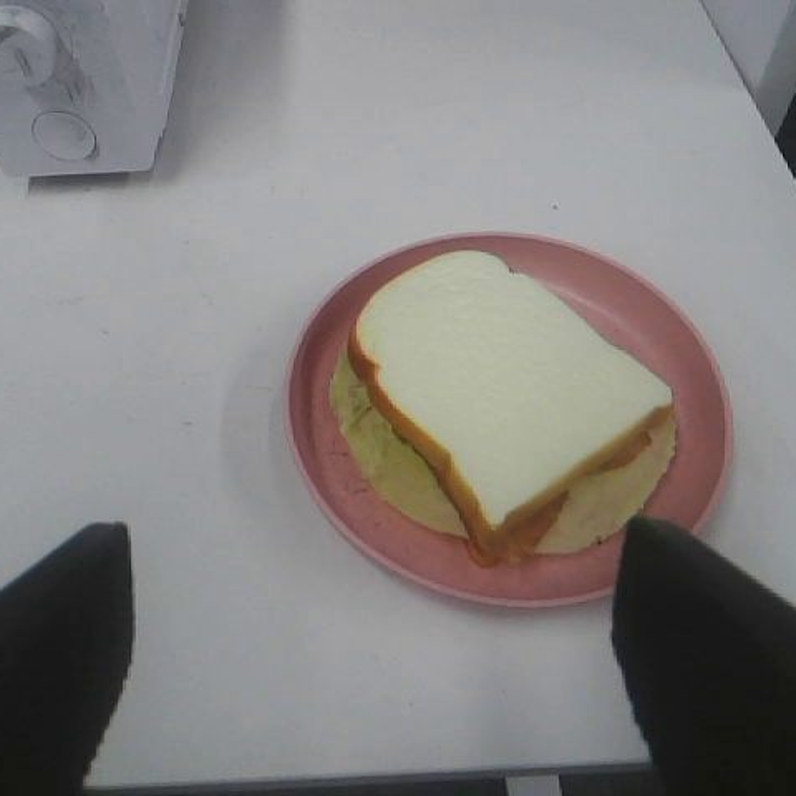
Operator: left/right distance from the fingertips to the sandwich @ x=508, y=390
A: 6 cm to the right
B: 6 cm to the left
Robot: A
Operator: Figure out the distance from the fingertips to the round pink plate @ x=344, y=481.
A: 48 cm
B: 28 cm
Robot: B
